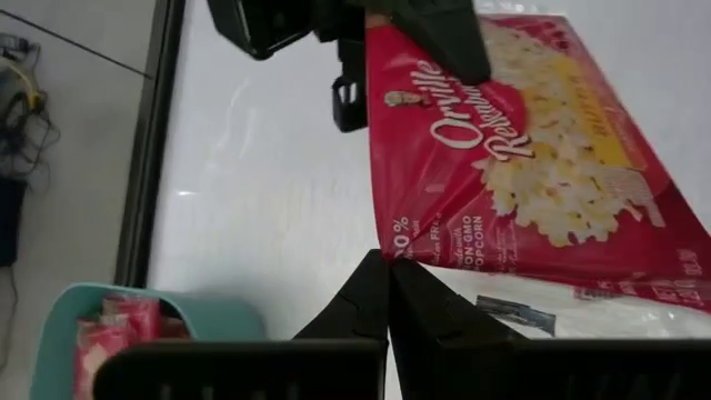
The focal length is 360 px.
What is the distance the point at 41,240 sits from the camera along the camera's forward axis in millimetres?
1846

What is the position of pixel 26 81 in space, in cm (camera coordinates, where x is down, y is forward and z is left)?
(-69.8, 203.4, 189.6)

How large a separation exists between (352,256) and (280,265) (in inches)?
3.34

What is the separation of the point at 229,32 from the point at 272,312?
28.8 centimetres

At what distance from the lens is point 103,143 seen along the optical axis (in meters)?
1.79

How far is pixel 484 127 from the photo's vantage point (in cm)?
12.6

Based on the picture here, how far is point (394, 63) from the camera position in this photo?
5.61 inches

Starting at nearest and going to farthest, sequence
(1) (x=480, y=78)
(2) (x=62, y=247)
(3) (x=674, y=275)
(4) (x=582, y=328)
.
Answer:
(3) (x=674, y=275) < (1) (x=480, y=78) < (4) (x=582, y=328) < (2) (x=62, y=247)

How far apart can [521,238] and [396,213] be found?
3.7 cm

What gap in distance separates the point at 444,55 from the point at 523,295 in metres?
0.24

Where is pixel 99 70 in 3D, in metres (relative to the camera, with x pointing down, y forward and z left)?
(-0.706, 1.883, 1.371)

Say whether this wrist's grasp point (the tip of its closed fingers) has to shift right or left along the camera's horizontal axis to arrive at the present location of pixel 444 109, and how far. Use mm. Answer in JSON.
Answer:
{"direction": "right", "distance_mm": 21}

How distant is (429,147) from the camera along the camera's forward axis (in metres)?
0.12

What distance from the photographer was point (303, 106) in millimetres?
416

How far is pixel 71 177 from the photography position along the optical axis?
72.18 inches

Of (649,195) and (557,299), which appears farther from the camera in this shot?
(557,299)

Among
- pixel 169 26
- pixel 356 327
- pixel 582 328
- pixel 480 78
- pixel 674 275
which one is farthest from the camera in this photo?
pixel 169 26

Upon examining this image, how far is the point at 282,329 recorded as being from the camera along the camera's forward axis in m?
0.38

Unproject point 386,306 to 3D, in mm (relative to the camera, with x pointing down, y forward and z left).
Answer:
(20, 69, -5)

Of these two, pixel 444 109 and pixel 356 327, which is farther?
pixel 444 109

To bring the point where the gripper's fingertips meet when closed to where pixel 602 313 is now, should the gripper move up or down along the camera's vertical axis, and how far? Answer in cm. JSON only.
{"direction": "down", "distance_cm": 6.8}

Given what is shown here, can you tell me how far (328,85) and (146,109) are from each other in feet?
0.90

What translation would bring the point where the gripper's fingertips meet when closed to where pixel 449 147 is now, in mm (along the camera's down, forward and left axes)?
(-38, 10, -20)

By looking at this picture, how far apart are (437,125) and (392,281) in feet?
0.21

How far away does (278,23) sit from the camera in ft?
0.61

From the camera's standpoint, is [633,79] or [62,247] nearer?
[633,79]

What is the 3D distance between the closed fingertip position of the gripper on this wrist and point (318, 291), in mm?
277
